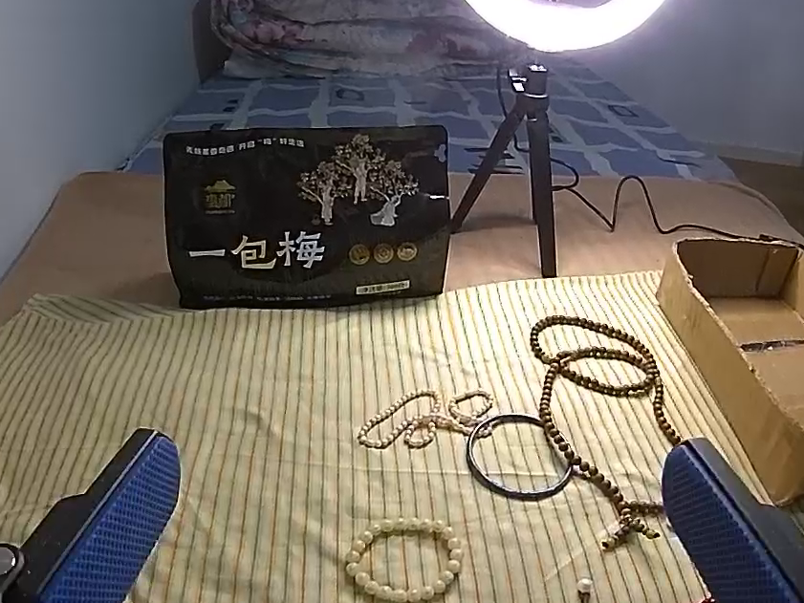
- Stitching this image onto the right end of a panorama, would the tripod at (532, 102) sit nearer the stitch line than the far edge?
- no
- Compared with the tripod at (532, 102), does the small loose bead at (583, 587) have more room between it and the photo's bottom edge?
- no
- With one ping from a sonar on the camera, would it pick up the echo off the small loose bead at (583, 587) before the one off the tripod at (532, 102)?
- yes
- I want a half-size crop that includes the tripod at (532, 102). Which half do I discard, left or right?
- left
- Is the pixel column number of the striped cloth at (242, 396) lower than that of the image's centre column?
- yes
